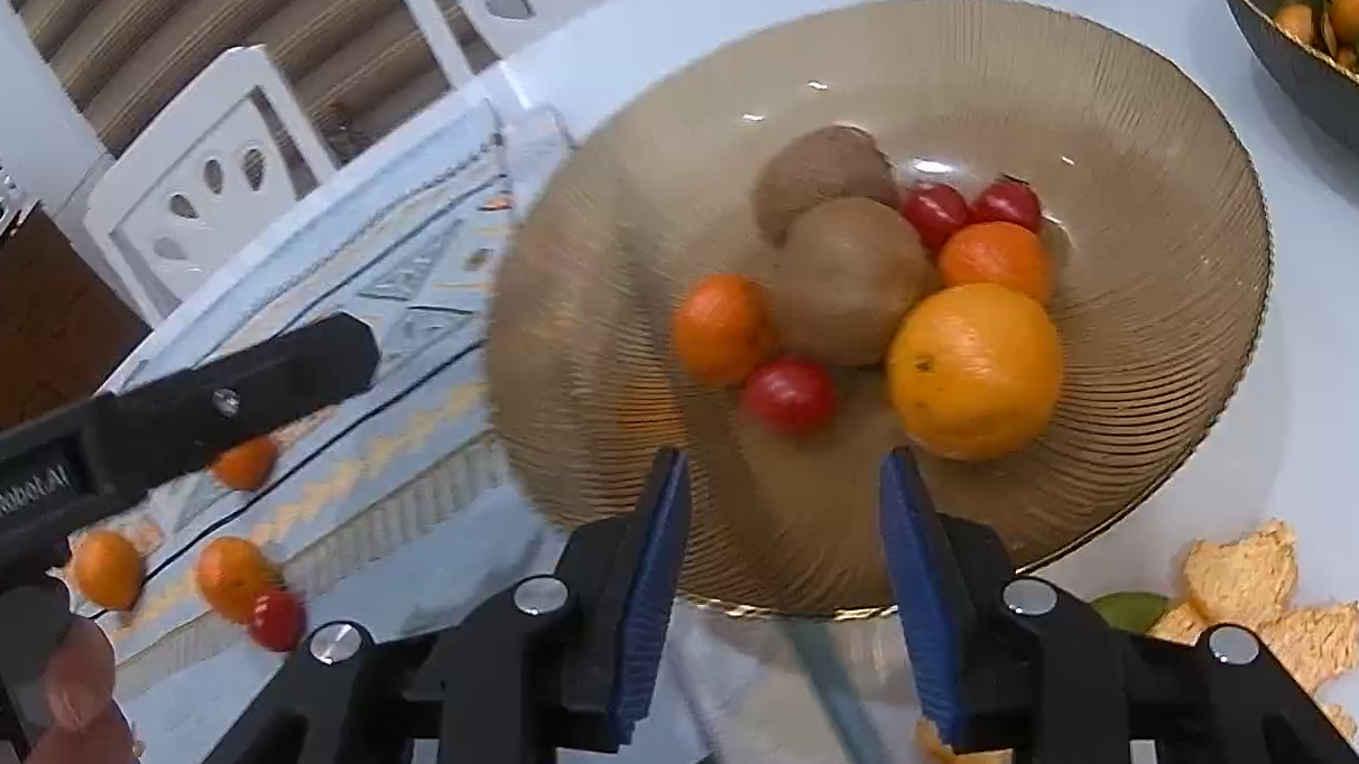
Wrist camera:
[request] Which vertical rule-of-thirds line is the bowl at (1316, 94) farther from: right or left?
a. right
b. left
[reply] b
[request] To move the bowl at (1316, 94) farther from the frame's centre, would a left or right pan of the camera help?
a. left
b. right
[reply] a
